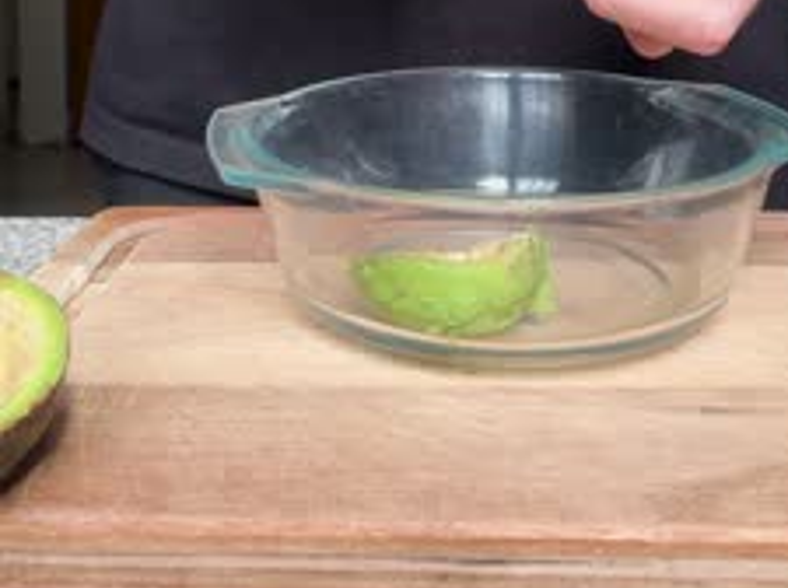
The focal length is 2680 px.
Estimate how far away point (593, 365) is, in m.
0.953
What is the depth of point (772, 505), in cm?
85.1
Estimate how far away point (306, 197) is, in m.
0.965
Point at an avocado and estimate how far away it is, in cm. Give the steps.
Location: (460, 285)
Opposite edges: (362, 292), (551, 281)
Size in pixels = √((551 - 362)² + (292 - 281)²) = 189 px
True size ≈ 6.7 cm
Distance from the camera = focal length · true size / size in pixels = 2680 · 6.7 / 189 = 95.0 cm
